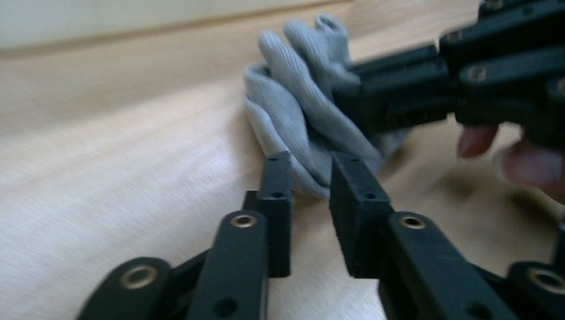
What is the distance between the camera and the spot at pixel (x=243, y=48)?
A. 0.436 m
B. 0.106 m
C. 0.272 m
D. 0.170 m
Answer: D.
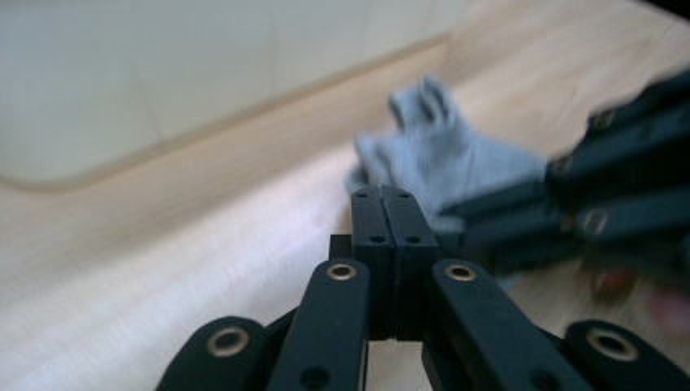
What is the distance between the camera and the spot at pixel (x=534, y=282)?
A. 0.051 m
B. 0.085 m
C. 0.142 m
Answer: C.
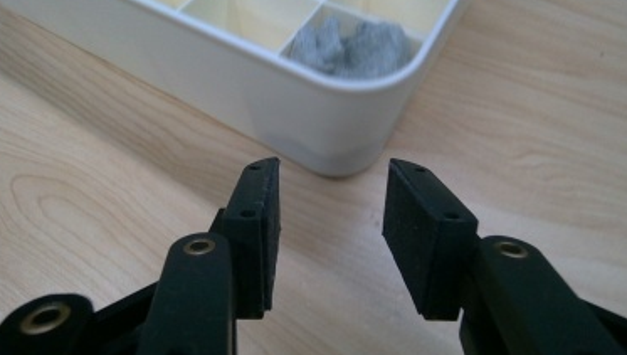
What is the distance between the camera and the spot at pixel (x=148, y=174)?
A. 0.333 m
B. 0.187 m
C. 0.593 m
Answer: B.
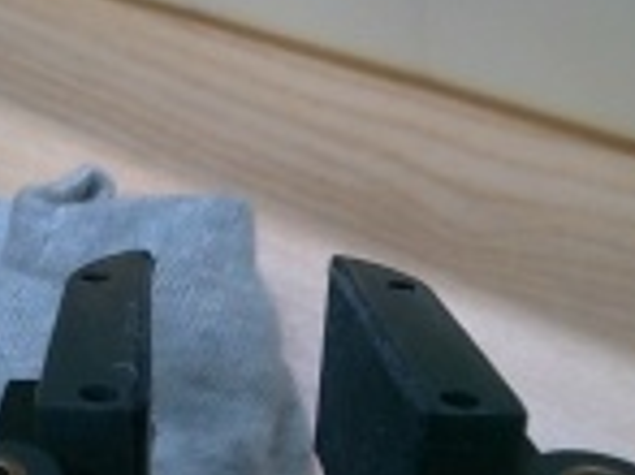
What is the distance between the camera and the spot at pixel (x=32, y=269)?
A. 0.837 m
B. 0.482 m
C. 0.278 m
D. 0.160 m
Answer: D.
